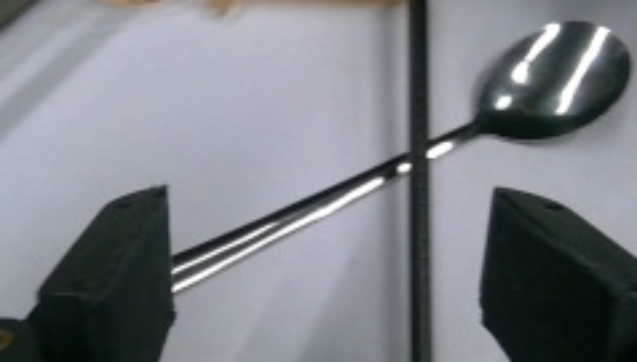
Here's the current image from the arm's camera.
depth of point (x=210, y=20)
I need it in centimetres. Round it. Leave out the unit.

20

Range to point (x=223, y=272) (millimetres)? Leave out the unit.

146

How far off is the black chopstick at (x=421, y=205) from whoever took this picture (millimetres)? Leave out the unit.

164

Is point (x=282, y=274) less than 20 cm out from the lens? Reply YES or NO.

YES

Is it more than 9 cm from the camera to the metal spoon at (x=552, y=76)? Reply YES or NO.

YES

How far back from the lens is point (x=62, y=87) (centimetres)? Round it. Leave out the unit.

17

